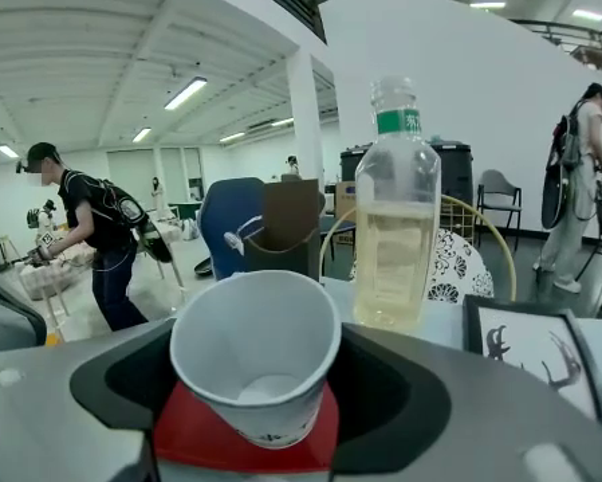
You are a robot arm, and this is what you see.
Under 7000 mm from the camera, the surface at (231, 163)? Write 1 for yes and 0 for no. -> 1
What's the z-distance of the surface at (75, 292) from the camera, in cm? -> 161.0 cm
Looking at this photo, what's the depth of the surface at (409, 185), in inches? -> 6.0 in
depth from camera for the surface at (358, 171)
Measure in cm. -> 18.2 cm
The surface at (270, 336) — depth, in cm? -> 10.5 cm
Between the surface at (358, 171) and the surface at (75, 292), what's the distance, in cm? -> 332.9 cm
